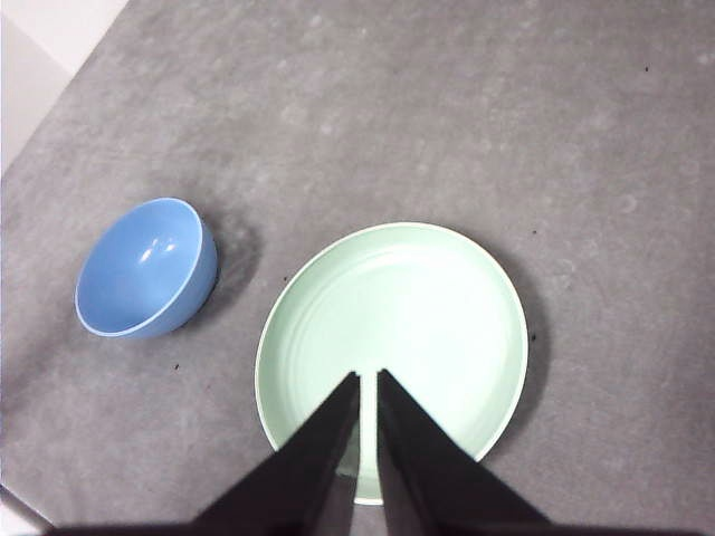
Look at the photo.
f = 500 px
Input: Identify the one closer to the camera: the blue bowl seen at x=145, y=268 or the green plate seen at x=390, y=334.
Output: Of the green plate seen at x=390, y=334 and the blue bowl seen at x=145, y=268, the one nearer the lens is the green plate.
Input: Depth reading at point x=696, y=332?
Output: The depth of point x=696, y=332 is 30.2 cm.
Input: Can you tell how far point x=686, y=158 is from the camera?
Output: From where the picture was taken, point x=686, y=158 is about 35.4 cm away.
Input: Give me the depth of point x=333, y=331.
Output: From the lens, point x=333, y=331 is about 38.9 cm away.
